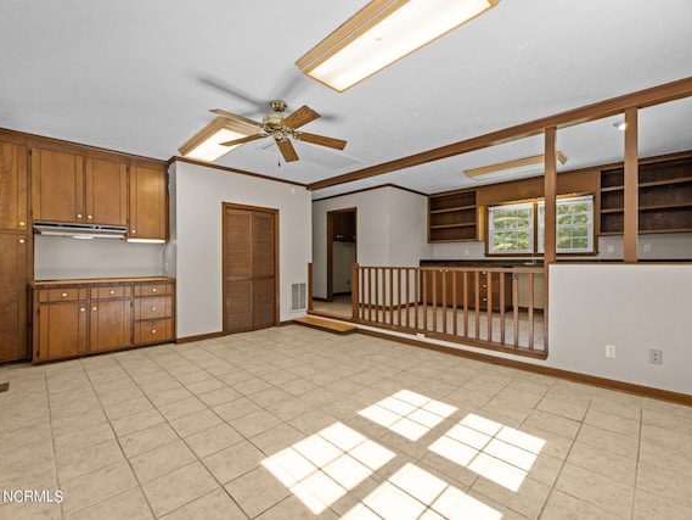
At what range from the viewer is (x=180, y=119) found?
3351 millimetres

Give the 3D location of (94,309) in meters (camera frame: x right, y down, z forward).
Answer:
(-3.06, 0.61, 3.95)

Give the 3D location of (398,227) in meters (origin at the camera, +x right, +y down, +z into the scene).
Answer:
(1.10, -0.69, 6.91)

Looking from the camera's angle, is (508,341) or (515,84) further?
(508,341)

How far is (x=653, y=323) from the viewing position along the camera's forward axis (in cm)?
284

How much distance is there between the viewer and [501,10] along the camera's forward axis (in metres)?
1.93

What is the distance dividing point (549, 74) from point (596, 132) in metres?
1.84

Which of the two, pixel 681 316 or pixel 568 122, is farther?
pixel 568 122

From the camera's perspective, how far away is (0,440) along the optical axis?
7.03 ft

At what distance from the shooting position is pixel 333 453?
200 centimetres

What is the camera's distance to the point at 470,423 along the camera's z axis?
2368mm

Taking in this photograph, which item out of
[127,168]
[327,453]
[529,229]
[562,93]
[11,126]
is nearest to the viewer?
[327,453]

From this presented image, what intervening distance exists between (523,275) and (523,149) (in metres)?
2.74

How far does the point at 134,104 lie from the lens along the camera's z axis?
301 centimetres

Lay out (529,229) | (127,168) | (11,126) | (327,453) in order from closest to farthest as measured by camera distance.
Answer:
1. (327,453)
2. (11,126)
3. (127,168)
4. (529,229)

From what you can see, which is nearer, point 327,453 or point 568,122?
point 327,453

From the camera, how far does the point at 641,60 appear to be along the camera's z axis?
96.0 inches

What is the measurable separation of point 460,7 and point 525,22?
0.60m

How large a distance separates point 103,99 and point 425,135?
3.28 metres

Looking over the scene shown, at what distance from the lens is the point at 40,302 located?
11.9ft

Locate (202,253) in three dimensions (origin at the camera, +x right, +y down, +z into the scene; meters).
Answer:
(-2.13, -0.09, 4.83)

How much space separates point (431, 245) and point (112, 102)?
21.6ft

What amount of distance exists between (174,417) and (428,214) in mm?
6657
